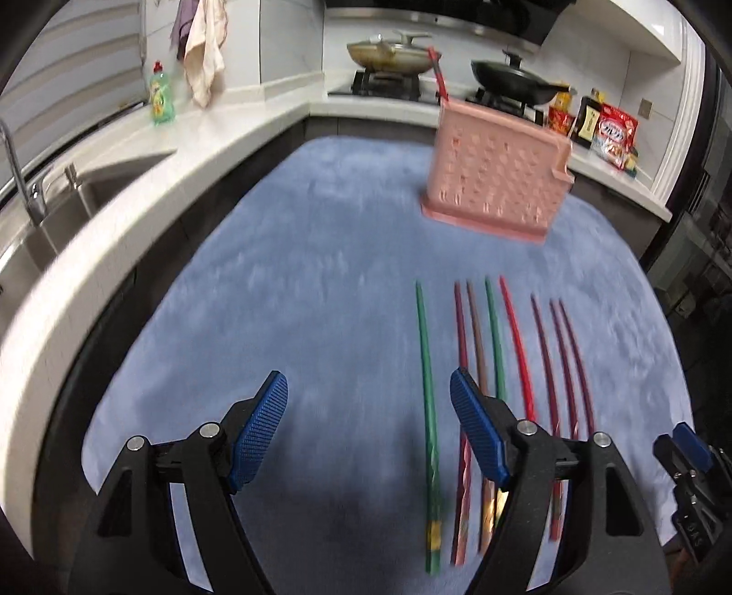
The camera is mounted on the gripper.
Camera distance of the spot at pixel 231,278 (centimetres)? I'd say 24.9 centimetres.
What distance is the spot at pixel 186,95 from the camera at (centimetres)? The depth is 57.0 centimetres.
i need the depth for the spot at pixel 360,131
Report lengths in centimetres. 65.8 centimetres, roughly.
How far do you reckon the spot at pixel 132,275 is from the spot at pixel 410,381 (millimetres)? Around 300 millimetres, point to point.
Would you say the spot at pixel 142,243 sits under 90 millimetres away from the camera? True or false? False.
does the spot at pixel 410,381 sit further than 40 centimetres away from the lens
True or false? False.
